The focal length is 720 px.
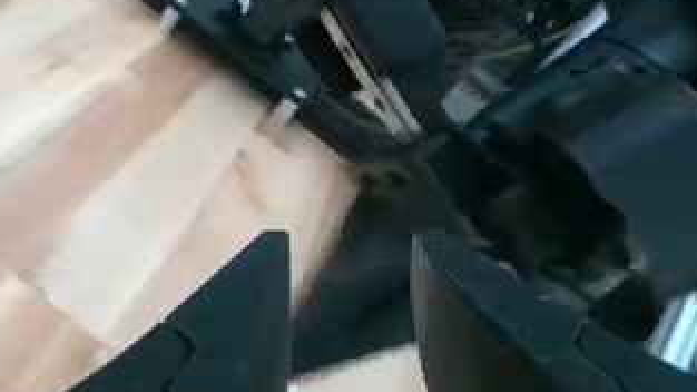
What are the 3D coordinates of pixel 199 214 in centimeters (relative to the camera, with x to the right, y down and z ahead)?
(-7.9, 1.0, 37.7)

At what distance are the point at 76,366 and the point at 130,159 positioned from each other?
138 mm

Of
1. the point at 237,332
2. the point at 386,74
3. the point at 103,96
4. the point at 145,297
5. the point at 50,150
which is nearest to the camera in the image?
the point at 237,332

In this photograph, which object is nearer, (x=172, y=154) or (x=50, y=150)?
(x=50, y=150)

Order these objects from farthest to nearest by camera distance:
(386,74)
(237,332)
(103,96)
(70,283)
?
(103,96)
(70,283)
(386,74)
(237,332)

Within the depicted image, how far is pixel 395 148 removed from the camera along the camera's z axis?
22.1cm

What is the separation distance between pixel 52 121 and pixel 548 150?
0.832 ft

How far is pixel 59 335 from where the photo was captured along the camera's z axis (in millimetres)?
263

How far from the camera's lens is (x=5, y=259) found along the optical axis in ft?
0.884

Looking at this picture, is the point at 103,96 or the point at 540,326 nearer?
the point at 540,326

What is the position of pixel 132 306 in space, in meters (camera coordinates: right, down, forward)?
(-0.090, 0.046, 0.298)

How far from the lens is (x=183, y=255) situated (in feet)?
1.130

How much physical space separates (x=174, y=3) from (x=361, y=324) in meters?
0.341

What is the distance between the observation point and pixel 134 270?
1.031 ft

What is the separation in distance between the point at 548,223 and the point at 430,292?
0.135 metres

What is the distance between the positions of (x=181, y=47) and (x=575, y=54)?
0.338 m

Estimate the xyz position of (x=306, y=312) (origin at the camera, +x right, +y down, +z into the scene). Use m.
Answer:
(-0.014, 0.036, 0.226)

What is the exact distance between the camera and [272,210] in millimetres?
428

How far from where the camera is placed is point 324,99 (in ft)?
1.799

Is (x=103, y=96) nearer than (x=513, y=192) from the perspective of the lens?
No

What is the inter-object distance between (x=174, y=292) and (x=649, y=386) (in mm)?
278

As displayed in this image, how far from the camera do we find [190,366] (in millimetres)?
65

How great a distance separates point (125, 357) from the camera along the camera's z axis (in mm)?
67
